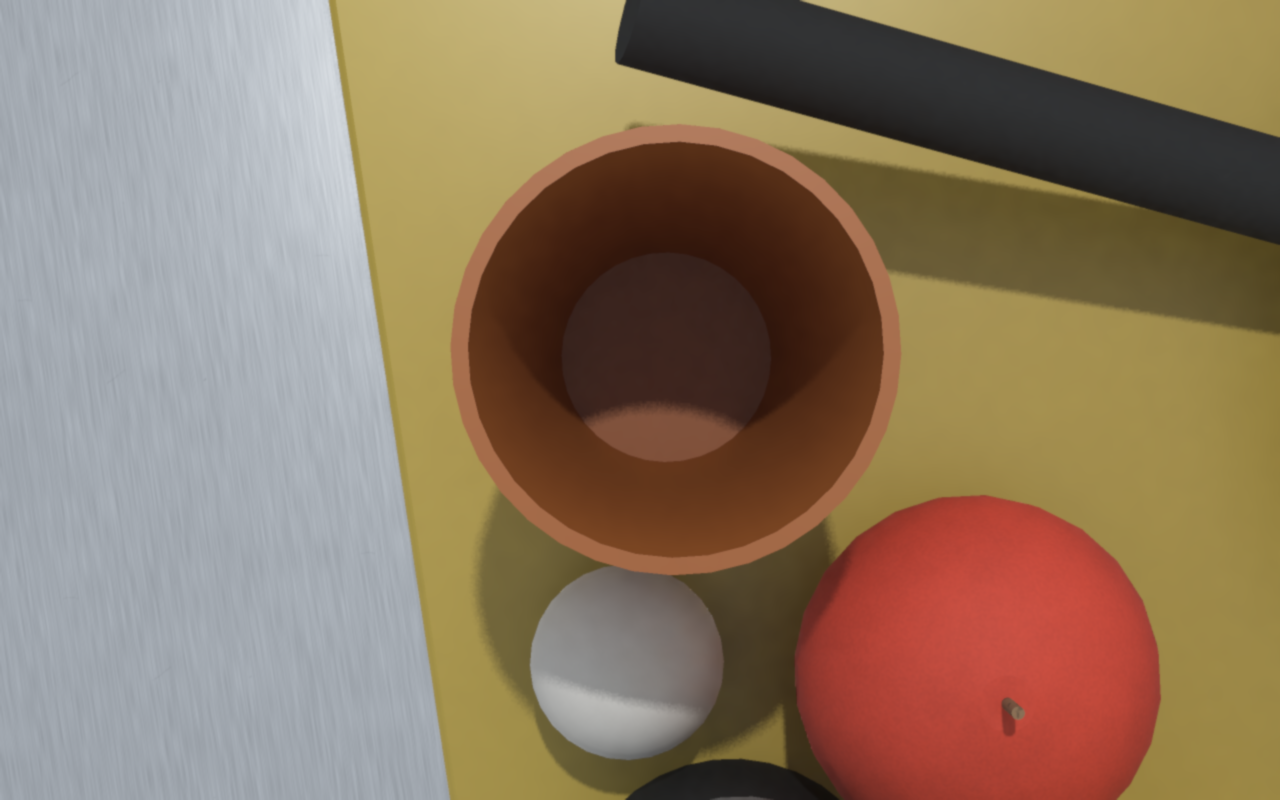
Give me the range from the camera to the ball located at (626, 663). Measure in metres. roughly 0.392 metres
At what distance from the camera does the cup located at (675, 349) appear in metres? roughly 0.430 metres
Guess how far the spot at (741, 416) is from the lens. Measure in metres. roughly 0.430 metres
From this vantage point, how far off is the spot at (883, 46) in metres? roughly 0.368 metres
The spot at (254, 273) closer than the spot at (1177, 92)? nope
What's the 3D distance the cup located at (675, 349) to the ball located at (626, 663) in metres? roughly 0.078 metres
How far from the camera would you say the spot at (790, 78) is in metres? roughly 0.366 metres
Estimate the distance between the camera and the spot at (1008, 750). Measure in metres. roughly 0.365 metres
